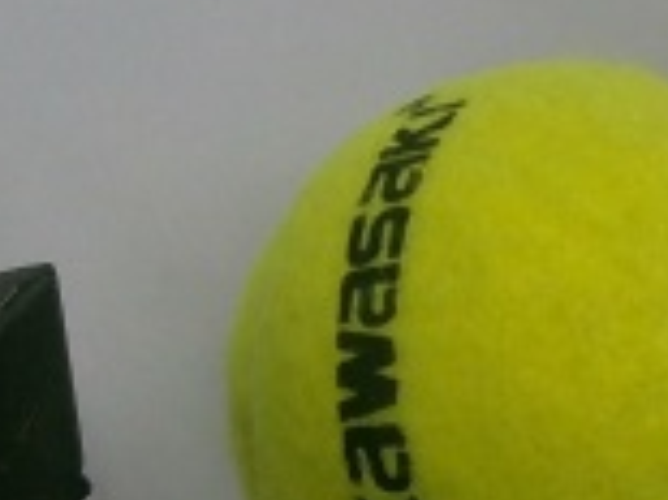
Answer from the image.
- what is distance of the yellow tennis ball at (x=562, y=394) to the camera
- About 0.067m
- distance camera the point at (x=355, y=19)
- About 0.150m
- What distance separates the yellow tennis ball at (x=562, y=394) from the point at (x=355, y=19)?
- About 0.096m
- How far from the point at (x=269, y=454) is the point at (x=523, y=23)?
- About 0.094m
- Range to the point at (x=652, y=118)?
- About 0.078m
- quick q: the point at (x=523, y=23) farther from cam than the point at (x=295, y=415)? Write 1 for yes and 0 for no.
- 1
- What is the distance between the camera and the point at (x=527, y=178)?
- About 0.074m
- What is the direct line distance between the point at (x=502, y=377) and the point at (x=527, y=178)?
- About 0.016m
